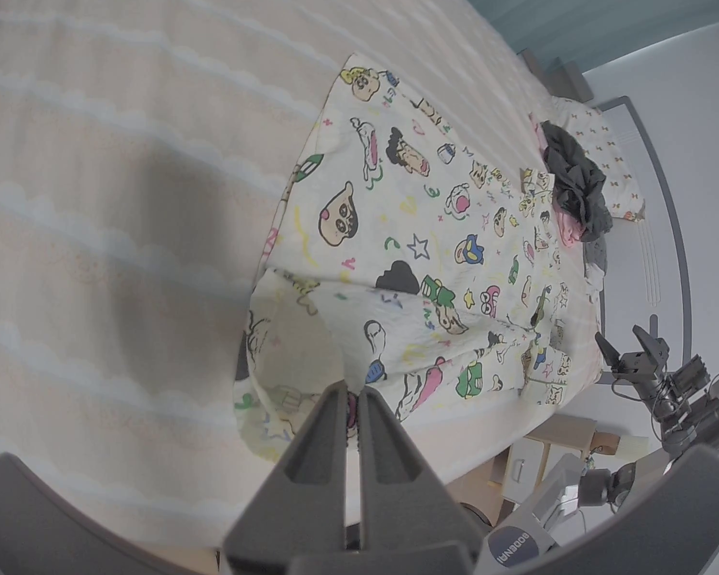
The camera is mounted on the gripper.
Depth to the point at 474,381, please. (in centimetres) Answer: 25cm.
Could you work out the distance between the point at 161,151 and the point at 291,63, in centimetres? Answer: ~14cm
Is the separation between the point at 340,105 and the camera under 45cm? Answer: Yes
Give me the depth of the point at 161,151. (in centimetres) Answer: The camera is 12cm from the point at 161,151.
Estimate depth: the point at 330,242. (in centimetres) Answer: Approximately 17cm.
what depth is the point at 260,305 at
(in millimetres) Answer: 144mm, roughly.
